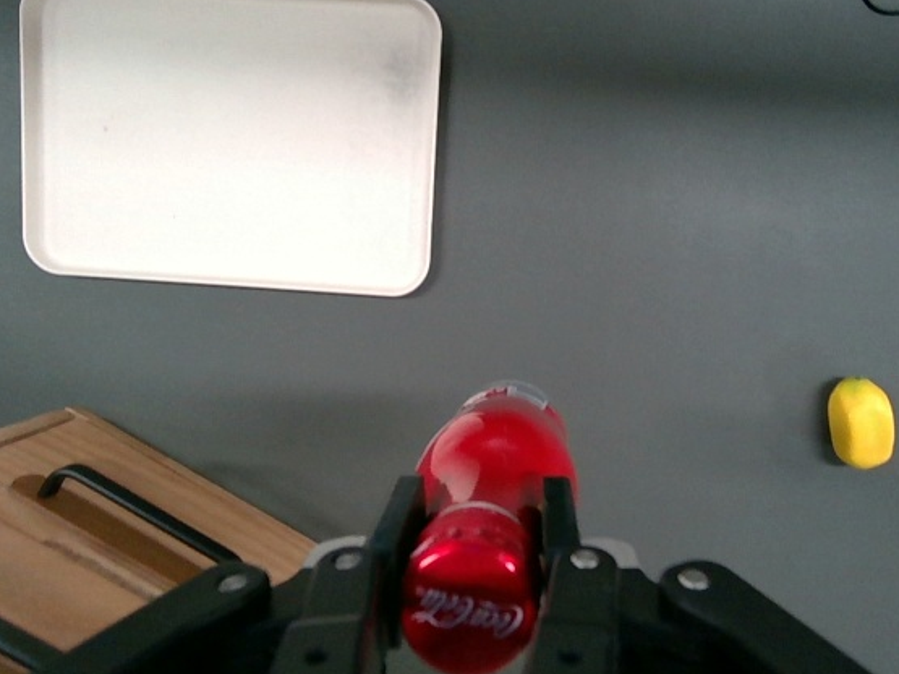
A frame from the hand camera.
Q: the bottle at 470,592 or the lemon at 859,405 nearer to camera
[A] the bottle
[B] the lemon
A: A
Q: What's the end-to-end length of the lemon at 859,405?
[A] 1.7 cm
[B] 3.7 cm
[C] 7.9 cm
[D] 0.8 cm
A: C
